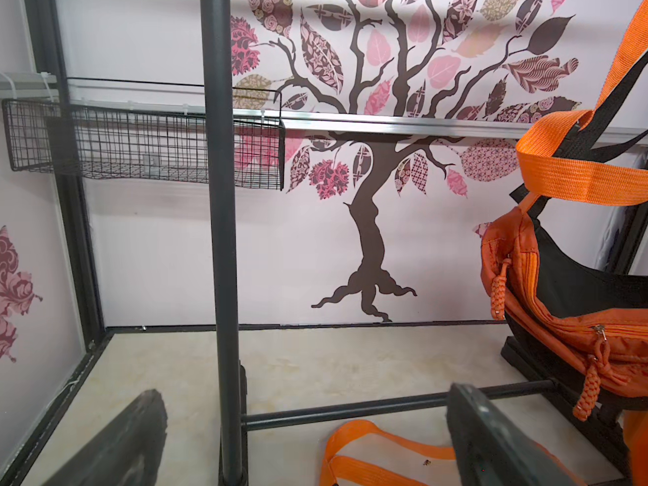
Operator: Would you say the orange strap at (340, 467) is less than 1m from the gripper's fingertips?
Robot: Yes.
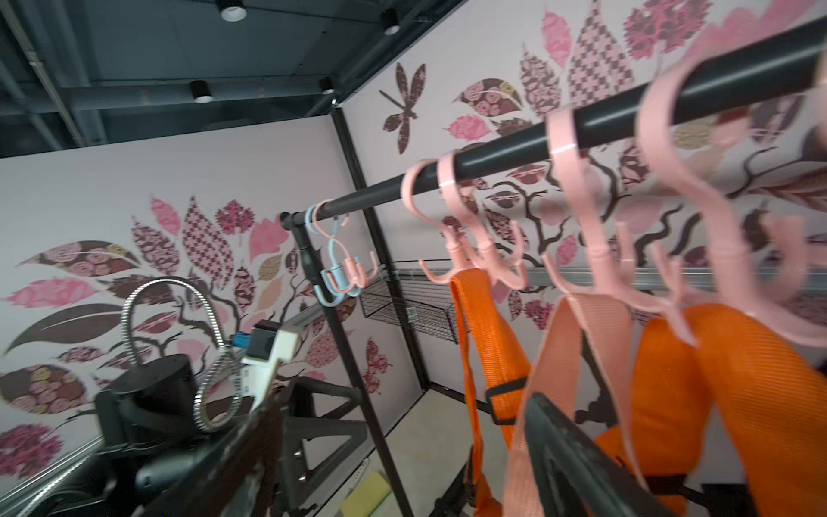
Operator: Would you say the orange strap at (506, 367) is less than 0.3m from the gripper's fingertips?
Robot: Yes.
